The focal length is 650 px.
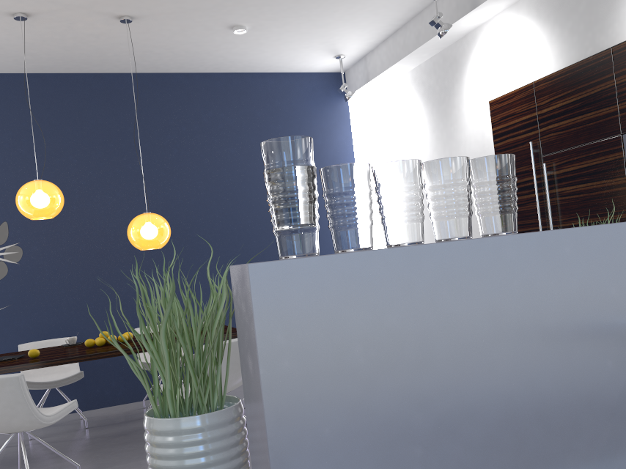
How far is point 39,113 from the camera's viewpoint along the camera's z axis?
22.0 ft

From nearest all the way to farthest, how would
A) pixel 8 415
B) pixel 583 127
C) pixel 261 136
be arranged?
1. pixel 8 415
2. pixel 583 127
3. pixel 261 136

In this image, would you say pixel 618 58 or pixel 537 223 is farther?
pixel 537 223

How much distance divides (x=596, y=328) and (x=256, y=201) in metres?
6.57

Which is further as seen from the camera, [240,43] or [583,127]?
[240,43]

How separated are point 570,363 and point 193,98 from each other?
22.2 ft

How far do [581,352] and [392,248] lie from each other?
347mm

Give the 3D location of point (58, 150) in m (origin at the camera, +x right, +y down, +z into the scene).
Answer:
(-2.62, -0.86, 6.75)

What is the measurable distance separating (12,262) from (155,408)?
6249mm

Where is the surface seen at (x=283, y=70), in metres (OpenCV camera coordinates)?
(-0.34, -1.90, 7.59)

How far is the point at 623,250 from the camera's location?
1003mm

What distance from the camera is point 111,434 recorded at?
18.0ft

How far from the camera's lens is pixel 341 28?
6396mm

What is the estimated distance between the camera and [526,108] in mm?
5271

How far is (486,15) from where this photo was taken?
561cm

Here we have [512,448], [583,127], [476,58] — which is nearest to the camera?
[512,448]

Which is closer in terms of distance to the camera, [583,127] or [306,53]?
[583,127]

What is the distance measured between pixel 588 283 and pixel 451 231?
236 mm

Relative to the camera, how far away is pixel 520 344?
93 cm

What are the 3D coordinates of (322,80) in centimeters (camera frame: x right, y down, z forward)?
(12, -183, 783)

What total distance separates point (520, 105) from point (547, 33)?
58cm

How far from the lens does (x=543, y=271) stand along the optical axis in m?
0.95

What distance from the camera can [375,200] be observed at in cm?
814
